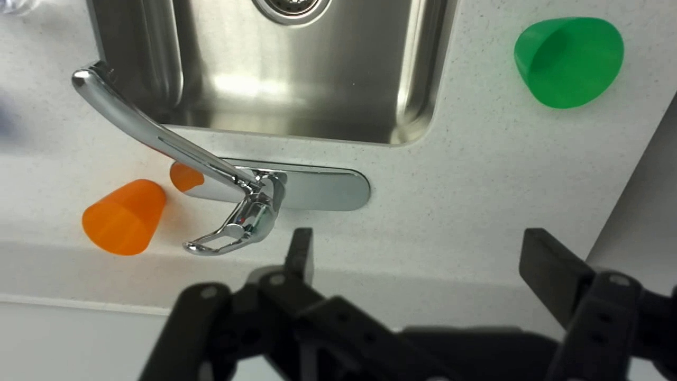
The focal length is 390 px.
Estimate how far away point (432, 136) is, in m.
0.461
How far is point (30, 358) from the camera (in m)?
0.435
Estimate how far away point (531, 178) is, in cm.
48.4
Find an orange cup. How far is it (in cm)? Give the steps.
Pixel: (120, 220)
Edge pixels: (111, 192), (146, 246)
Size in the image = sqrt((146 - 111)^2 + (246 - 192)^2) = 64 px
Physical size: about 7.4 cm
Distance = focal length * physical size / size in the image = 390 * 7.4 / 64 = 45.1 cm
